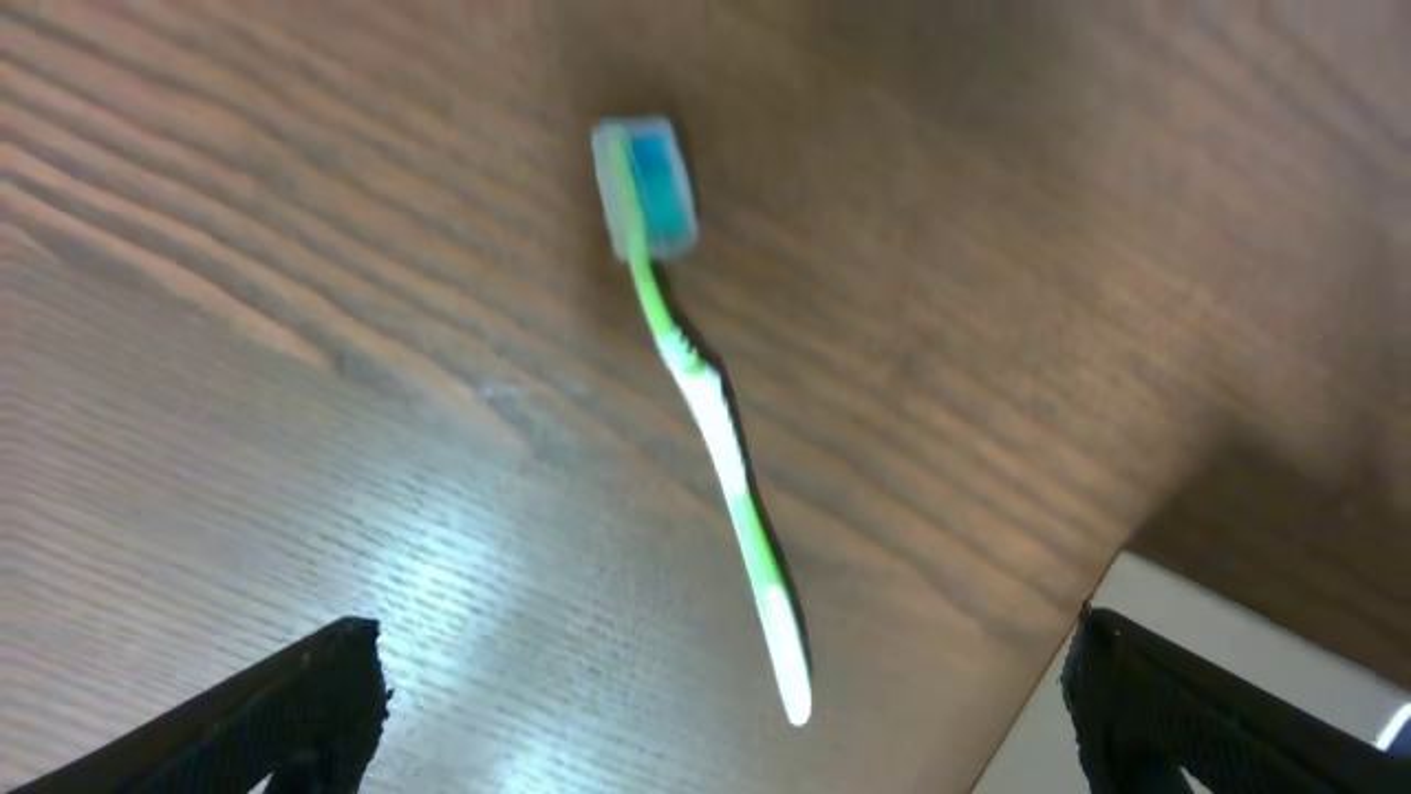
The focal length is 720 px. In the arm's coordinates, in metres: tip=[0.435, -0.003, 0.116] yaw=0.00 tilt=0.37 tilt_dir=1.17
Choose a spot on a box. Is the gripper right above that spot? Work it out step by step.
Box: pixel (1257, 702)
Going straight down, the gripper lands at: (647, 460)
Offset right in the image ≈ 0.049 m
Offset up in the image ≈ 0.008 m (measured in the arm's xy plane; from this camera angle, the point appears below the landing spot)
Image right, in the arm's axes = (cos(yaw), sin(yaw)) = (cos(0.00), sin(0.00)) = (1.000, 0.000)
Image up, in the arm's axes = (-sin(yaw), cos(yaw)) = (0.000, 1.000)
Move = offset right × image right + offset up × image up = 0.049 × (1.000, 0.000) + 0.008 × (0.000, 1.000) = (0.049, 0.008) m
Goal = tip + move = (0.435, -0.003) + (0.049, 0.008) = (0.484, 0.005) m
Length of the move = √(0.049² + 0.008²) = 0.050 m
Lined up (within 0.02 m)? 0.050 ≥ 0.02, so no
